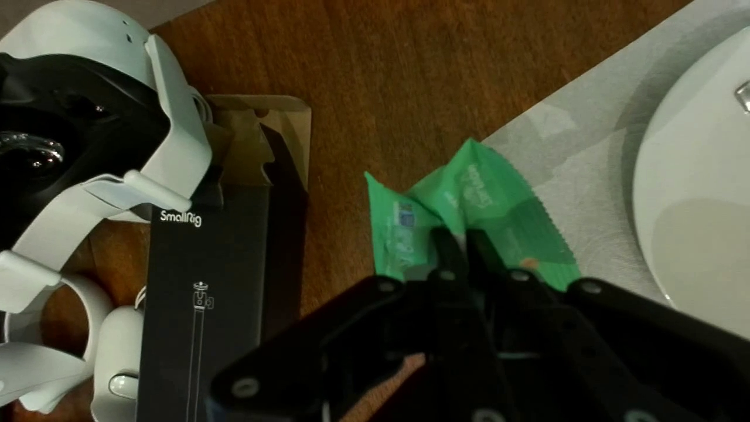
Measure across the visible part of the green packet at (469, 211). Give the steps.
Real span ≈ 7.0 cm
Edges: (370, 205), (548, 217)
Span in pixels = sqrt((548 - 370)^2 + (217 - 205)^2) = 178 px
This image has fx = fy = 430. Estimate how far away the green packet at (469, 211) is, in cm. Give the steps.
Depth = focal length * real span / span in pixels = 430 * 7.0 / 178 = 16.9 cm
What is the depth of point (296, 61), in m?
0.337
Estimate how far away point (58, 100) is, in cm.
29.6
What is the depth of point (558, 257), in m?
0.170
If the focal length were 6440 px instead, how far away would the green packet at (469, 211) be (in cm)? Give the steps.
Depth = focal length * real span / span in pixels = 6440 * 7.0 / 178 = 253.3 cm
